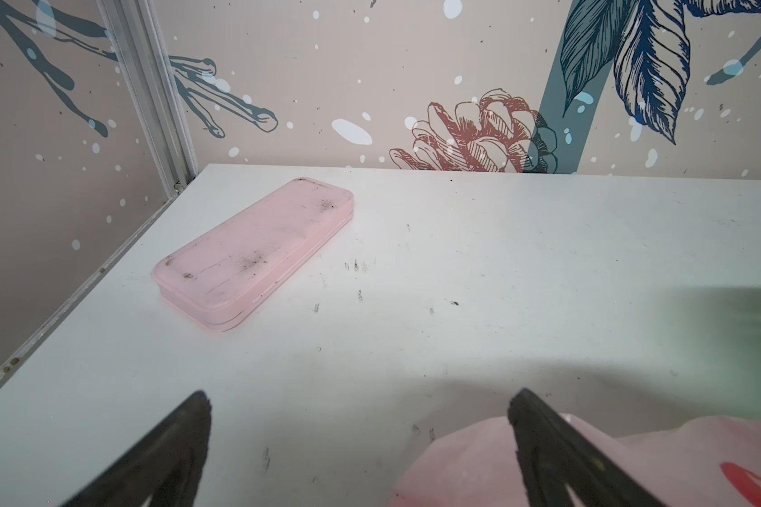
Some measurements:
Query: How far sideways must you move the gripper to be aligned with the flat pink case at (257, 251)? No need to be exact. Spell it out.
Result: Left: nine centimetres.
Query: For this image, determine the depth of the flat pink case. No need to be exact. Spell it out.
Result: Twenty-seven centimetres.
